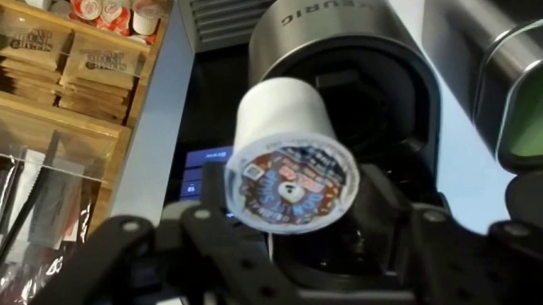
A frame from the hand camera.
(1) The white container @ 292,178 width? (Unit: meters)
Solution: That'd be about 0.043 meters.
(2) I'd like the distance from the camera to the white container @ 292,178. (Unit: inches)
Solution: That's 6.1 inches.
